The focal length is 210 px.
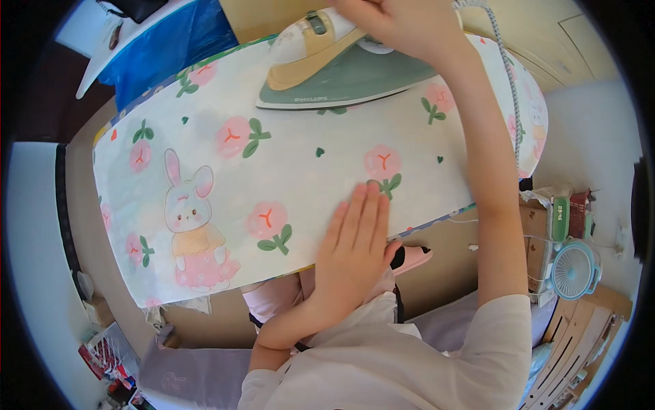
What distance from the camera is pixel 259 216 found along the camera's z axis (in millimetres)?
225

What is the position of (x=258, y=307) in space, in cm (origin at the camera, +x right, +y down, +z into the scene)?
(-14.7, 20.9, 39.8)

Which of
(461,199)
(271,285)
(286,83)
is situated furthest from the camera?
(271,285)

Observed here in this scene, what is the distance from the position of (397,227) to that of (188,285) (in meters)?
0.279

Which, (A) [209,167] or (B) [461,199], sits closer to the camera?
(A) [209,167]

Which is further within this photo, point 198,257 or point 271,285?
point 271,285

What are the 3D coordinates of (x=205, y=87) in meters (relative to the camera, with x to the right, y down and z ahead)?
(-0.148, -0.149, 0.191)

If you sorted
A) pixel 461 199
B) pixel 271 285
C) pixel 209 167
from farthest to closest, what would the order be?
1. pixel 271 285
2. pixel 461 199
3. pixel 209 167

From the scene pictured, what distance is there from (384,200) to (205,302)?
0.863 m

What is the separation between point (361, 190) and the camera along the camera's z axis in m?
0.232

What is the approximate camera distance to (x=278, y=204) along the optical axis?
0.741 feet

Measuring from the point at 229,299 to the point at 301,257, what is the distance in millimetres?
712

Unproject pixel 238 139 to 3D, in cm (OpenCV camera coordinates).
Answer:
(-9.9, -7.8, 21.0)

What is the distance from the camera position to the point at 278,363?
28.3 centimetres

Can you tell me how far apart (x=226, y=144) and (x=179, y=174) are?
70 mm

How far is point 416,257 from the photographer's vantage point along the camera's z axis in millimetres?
719

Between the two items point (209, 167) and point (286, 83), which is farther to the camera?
point (209, 167)

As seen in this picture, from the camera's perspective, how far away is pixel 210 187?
0.211 metres

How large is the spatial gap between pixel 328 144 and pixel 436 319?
71.7 centimetres

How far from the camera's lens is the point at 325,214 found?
9.30 inches

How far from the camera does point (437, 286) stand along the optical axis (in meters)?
0.979

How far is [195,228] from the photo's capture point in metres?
0.213

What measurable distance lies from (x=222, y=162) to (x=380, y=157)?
180mm
